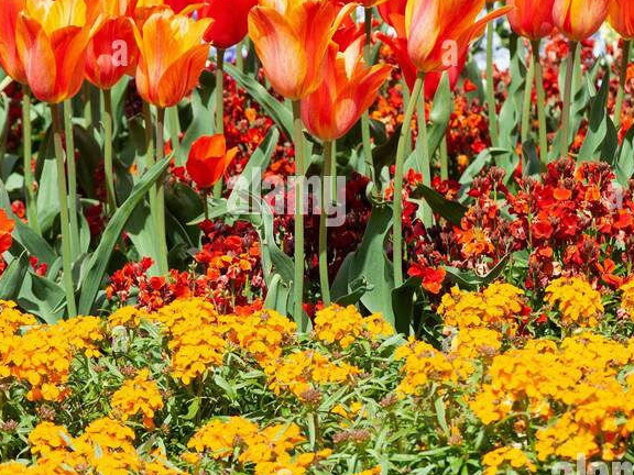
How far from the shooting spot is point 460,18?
3.66 meters

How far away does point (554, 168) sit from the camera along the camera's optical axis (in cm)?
409

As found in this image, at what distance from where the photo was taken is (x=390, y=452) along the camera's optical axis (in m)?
3.24

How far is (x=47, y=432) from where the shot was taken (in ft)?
10.0

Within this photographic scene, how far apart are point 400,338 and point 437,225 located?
559mm

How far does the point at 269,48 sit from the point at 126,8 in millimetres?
458

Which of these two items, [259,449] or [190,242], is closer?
[259,449]

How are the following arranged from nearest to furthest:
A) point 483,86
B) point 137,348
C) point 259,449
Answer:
point 259,449
point 137,348
point 483,86

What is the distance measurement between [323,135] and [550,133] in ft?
5.17

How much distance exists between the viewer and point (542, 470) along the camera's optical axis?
123 inches

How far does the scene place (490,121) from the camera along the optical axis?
4713 millimetres

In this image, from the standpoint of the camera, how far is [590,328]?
369 centimetres

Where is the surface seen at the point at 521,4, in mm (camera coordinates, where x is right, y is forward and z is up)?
(439, 3994, 501)

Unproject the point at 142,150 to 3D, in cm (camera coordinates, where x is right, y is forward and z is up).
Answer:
(-43, 450, 21)

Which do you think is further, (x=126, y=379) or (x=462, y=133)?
(x=462, y=133)

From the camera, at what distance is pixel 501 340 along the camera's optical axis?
12.0 feet

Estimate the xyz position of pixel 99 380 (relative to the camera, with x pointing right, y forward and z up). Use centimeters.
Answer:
(-41, 351, -27)

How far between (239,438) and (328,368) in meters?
0.22

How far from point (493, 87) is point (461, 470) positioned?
2.33m

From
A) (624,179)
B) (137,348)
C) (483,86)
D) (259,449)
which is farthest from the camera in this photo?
(483,86)

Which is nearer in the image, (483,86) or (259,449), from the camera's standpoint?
(259,449)

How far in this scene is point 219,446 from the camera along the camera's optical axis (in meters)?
3.11

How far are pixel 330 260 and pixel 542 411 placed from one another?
115 cm
